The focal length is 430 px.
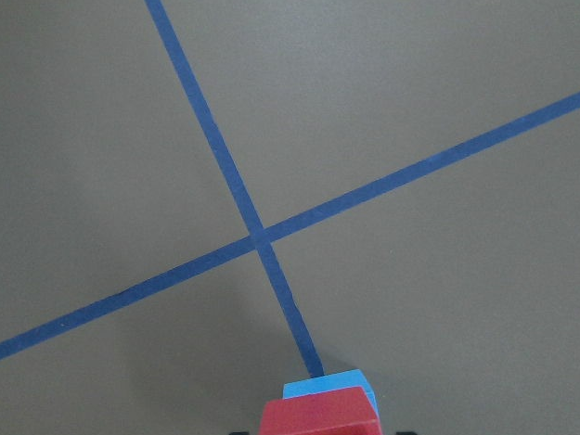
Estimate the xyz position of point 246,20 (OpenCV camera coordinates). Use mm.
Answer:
(-30, -134, 295)

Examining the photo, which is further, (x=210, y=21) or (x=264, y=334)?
(x=210, y=21)

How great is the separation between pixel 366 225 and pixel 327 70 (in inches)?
4.25

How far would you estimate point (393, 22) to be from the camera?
0.970 ft

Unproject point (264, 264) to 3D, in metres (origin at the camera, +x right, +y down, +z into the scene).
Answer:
(-0.016, 0.031, 0.279)

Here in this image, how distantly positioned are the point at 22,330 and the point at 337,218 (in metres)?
0.21

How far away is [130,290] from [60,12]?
0.20 metres

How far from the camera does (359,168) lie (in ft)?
0.94

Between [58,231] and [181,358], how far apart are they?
0.12m

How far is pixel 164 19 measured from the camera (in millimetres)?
295

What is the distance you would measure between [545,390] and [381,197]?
0.16m

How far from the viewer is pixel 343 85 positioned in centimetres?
29.1

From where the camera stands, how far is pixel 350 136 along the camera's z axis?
28.7 centimetres

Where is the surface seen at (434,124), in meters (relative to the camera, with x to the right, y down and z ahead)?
(0.097, -0.062, 0.288)

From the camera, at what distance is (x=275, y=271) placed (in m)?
0.28

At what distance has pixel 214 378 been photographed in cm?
27.2

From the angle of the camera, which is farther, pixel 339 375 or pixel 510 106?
pixel 510 106

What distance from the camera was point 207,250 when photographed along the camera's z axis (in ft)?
0.92

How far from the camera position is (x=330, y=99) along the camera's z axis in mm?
290

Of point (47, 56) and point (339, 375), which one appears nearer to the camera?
point (339, 375)

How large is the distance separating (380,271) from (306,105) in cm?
12.1
